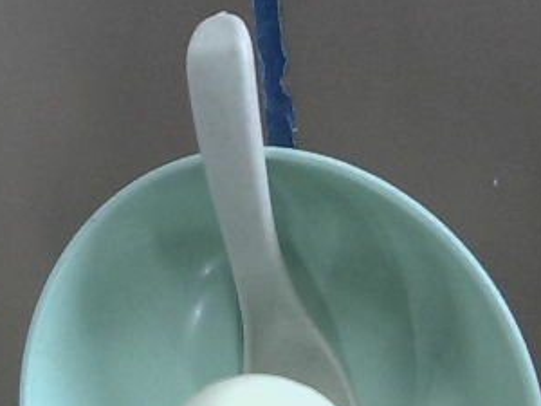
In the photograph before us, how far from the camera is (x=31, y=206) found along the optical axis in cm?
30.4

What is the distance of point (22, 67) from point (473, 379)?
192 mm

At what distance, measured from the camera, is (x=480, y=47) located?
0.25 metres

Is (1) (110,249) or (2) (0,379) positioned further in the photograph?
(2) (0,379)

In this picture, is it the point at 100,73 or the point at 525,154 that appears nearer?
the point at 525,154

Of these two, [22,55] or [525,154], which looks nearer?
[525,154]

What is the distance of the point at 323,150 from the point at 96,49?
9.3 cm

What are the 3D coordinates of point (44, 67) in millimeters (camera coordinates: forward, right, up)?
(303, -84, 50)

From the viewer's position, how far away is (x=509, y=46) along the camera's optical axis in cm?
24.8

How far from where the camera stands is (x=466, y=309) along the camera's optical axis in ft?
0.74

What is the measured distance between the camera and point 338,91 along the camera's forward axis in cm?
26.5

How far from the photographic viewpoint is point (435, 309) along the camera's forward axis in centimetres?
23.7

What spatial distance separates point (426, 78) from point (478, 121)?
2.0cm

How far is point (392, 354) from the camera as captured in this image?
0.25 metres

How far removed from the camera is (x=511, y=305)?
0.25 meters

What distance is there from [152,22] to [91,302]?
10.3cm

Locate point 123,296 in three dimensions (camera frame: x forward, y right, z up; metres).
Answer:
(0.249, -0.044, -0.028)

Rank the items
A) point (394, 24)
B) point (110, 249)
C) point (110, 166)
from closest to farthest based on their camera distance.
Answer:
1. point (110, 249)
2. point (394, 24)
3. point (110, 166)

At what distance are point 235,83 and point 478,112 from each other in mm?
80

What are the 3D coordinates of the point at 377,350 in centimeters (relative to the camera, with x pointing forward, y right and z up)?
(25.0, 3.1, -4.3)

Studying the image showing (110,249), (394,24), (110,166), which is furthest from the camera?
(110,166)

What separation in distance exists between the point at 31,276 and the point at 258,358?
0.320ft

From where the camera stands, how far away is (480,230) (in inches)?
9.86
